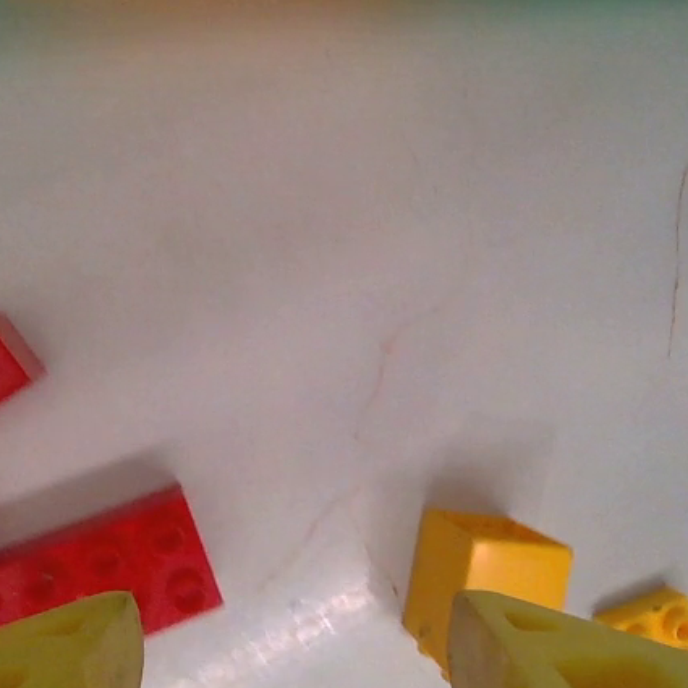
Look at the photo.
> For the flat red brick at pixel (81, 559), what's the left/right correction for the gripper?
5.2 centimeters to the left
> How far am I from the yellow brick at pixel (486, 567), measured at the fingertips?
9.3 centimeters
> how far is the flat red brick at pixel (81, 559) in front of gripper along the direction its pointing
5.3 centimeters
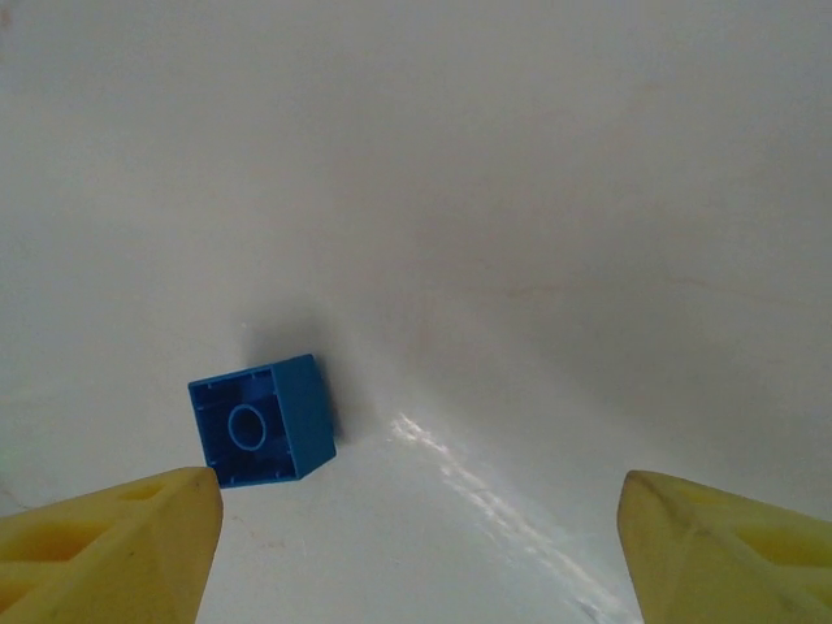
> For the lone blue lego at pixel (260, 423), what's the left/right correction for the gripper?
4.5 centimeters to the left
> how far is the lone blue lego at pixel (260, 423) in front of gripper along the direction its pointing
4.6 centimeters
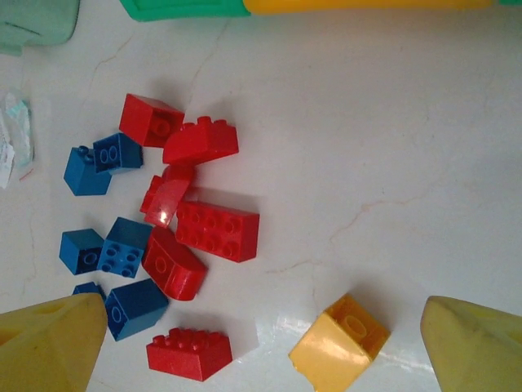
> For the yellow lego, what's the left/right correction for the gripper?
3.8 centimeters to the right
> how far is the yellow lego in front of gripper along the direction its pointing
4.0 centimeters
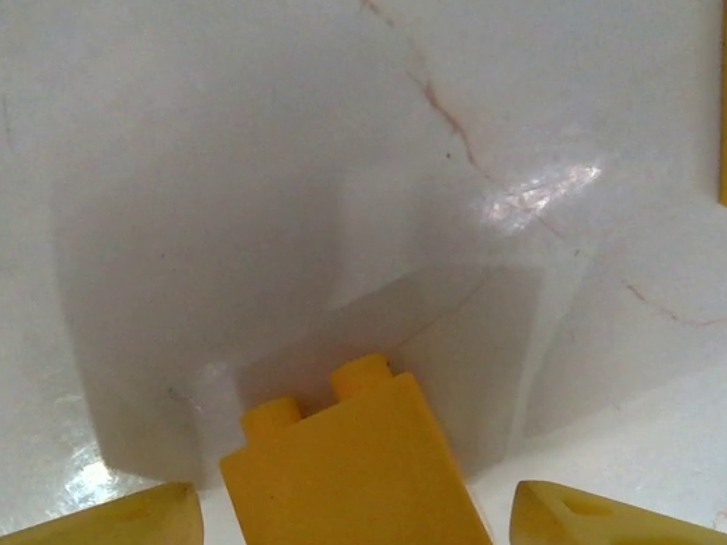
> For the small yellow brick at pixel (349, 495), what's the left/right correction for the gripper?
0.1 centimeters to the left
